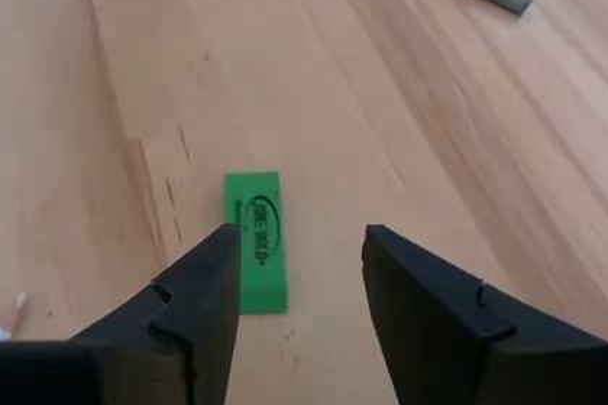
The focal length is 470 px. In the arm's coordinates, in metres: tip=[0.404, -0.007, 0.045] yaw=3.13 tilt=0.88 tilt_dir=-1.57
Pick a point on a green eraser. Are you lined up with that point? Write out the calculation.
Green eraser: pixel (255, 242)
Going straight down, the gripper lands at: (295, 298)
Gap right in the picture ≈ -0.014 m
Gap up in the picture ≈ 0.017 m
Picture right, in the arm's axes = (cos(yaw), sin(yaw)) = (cos(3.13), sin(3.13)) = (-1.000, 0.012)
Picture up, in the arm's axes = (-sin(yaw), cos(yaw)) = (-0.012, -1.000)
Move = gap right · picture right + gap up · picture up = -0.014 · (-1.000, 0.012) + 0.017 · (-0.012, -1.000) = (0.014, -0.017) m
New position = tip + move = (0.404, -0.007) + (0.014, -0.017) = (0.418, -0.024) m
Length of the move = √(0.014² + (-0.017)²) = 0.022 m
Lined up (within 0.02 m)? 0.022 ≥ 0.02, so no
